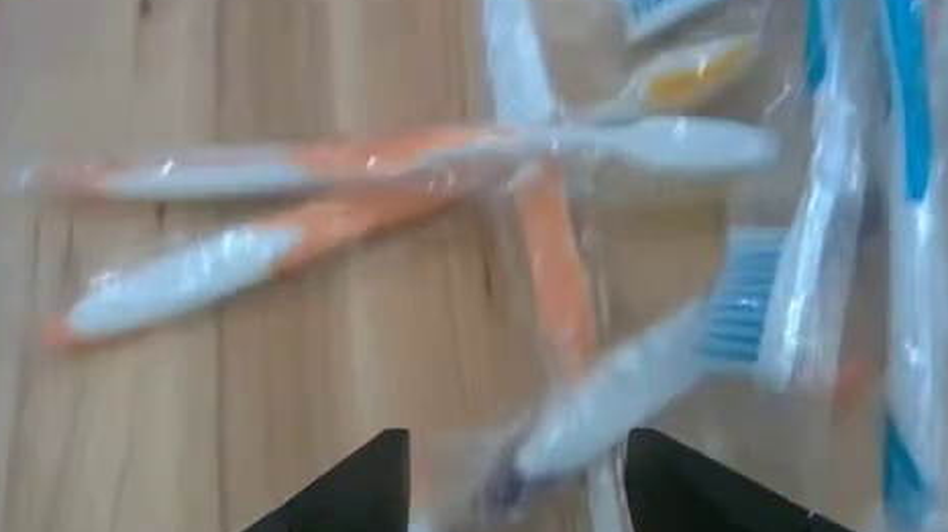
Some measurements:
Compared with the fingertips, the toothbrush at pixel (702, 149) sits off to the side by 39 millimeters to the right.
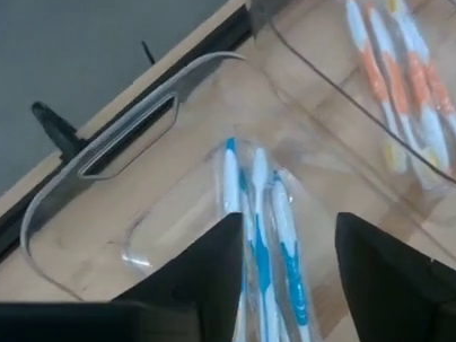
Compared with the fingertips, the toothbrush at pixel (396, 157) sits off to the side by 102 millimeters to the right.
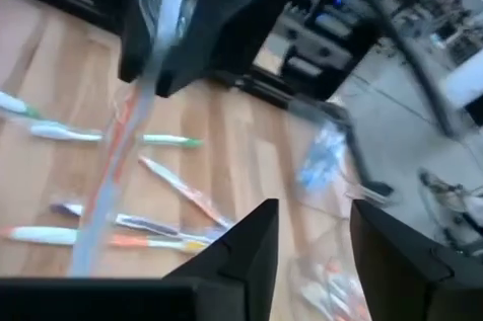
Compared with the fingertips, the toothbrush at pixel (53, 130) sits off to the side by 248 millimeters to the left.
